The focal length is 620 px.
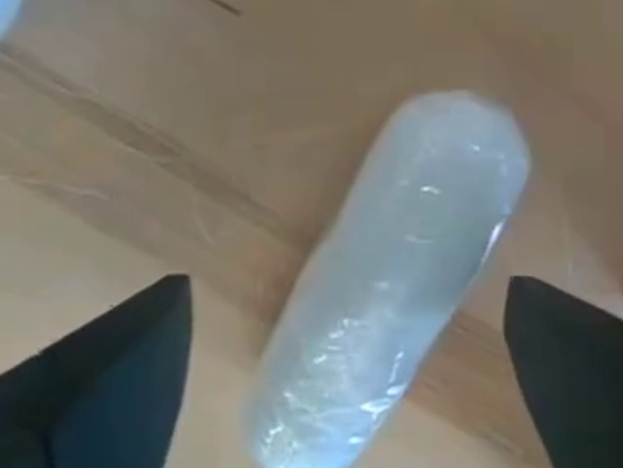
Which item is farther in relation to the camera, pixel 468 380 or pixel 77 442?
pixel 468 380

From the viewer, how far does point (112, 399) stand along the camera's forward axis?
70mm

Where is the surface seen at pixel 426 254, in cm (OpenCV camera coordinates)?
(2.1, 0.4, 11.6)

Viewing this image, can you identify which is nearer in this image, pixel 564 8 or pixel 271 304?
pixel 564 8

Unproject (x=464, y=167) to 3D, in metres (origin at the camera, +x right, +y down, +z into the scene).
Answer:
(0.028, -0.012, 0.114)

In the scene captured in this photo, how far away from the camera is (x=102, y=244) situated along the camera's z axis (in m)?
0.127

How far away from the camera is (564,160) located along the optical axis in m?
0.117

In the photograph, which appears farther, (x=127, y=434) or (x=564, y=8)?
(x=564, y=8)

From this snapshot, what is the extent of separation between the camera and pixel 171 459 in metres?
0.157

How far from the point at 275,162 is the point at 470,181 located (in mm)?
37

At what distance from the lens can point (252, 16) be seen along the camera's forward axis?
0.103 meters

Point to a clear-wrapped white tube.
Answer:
(393, 279)

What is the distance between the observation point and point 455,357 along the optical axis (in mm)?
140

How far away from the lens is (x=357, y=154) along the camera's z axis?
0.117 metres

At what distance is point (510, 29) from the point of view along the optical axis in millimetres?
104

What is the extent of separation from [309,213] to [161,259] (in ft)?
0.107

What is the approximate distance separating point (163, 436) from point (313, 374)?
0.044m

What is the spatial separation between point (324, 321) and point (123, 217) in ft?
0.149
